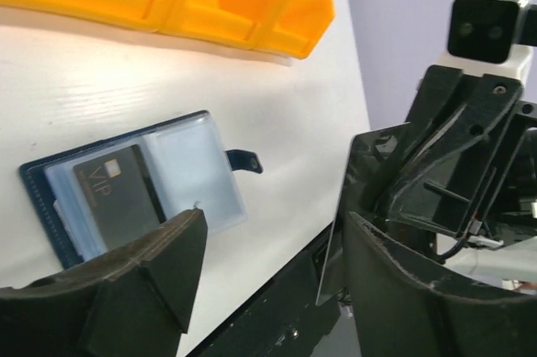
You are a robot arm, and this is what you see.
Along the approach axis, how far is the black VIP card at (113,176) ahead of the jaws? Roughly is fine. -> 3 inches.
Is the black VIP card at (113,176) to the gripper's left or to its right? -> Left.
